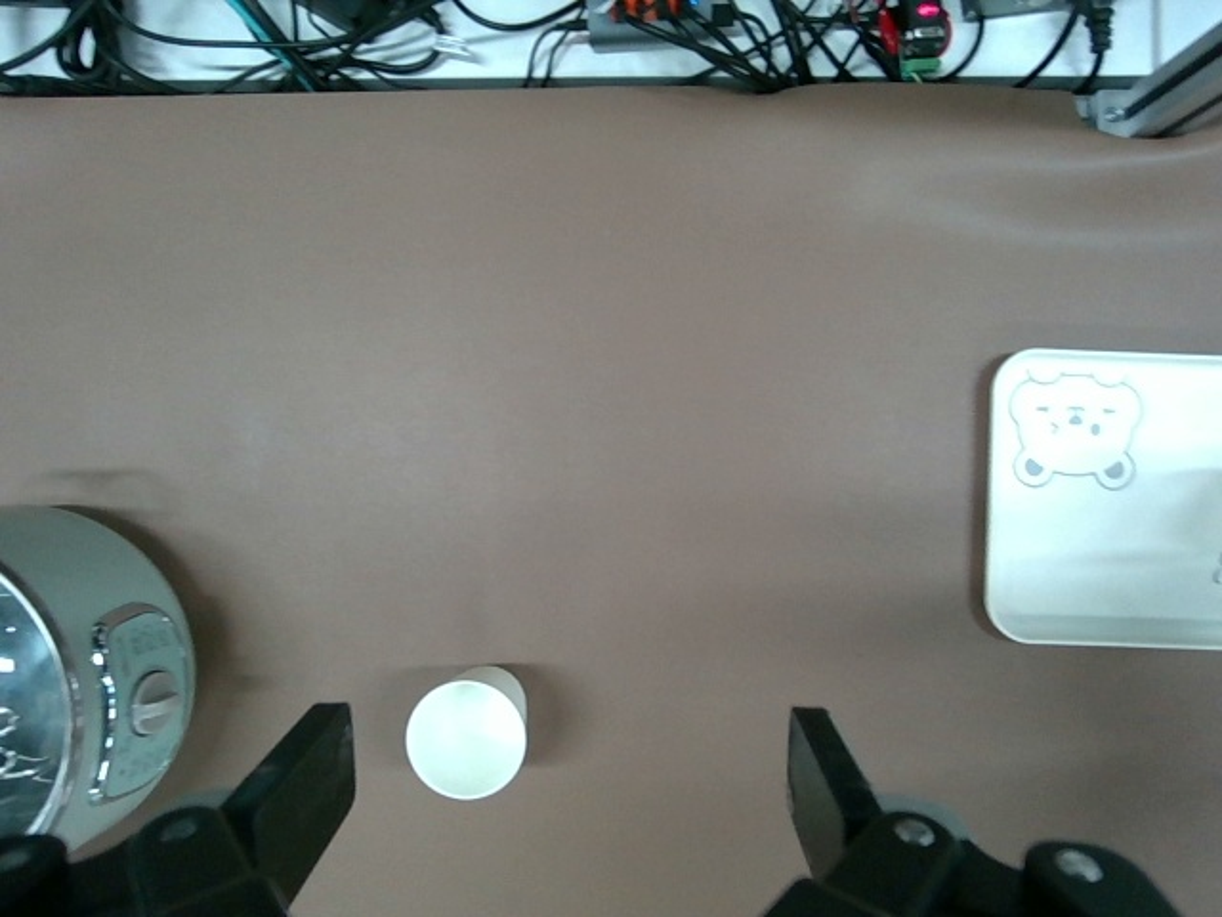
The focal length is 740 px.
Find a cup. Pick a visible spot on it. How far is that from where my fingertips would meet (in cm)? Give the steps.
Where the fingertips would meet: pixel (570, 746), depth ~ 16.4 cm
Cup: pixel (464, 738), depth ~ 48.1 cm
Forward = object depth - fingertip depth = 48.1 - 16.4 = 31.7 cm
Right of the fingertips ~ -8.9 cm
Down from the fingertips ~ 11.5 cm
Total distance = sqrt(forward**2 + right**2 + down**2) = sqrt(31.7**2 + (-8.9)**2 + 11.5**2) = 34.9 cm
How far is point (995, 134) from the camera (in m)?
0.57
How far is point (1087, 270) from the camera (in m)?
0.56
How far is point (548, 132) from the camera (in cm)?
56.8
